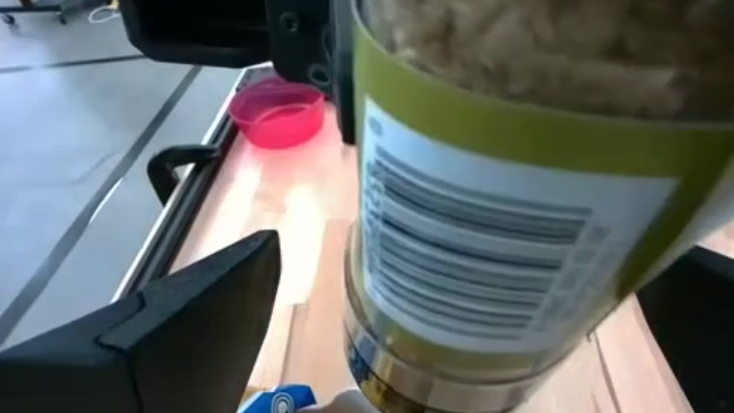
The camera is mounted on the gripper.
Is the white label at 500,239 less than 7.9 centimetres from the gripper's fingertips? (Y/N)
Y

